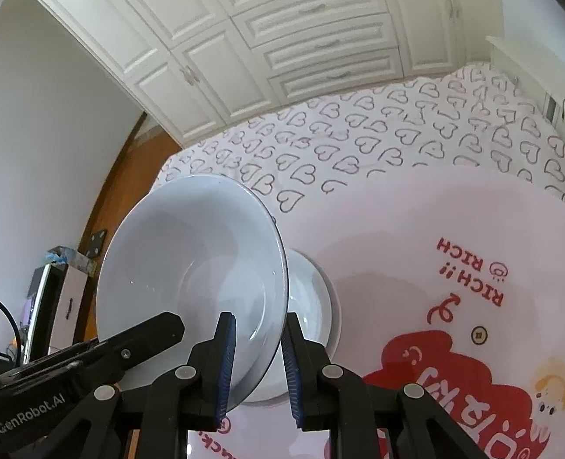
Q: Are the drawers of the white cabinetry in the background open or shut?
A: They are shut.
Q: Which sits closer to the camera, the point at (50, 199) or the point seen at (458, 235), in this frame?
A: point seen at (458, 235)
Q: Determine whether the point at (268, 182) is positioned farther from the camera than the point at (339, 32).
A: No
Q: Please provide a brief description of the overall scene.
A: A dark gripper holds a plain white cup above a pale surface decorated with red printed lettering and cartoon-like figures. A round white item lies partly hidden behind the cup, and a cloth patterned with heart outlines is spread beyond it. White cabinetry with doors and drawers stands in the background.
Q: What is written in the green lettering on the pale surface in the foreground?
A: The lettering is red, not green.
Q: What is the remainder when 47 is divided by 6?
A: The remainder is 5.
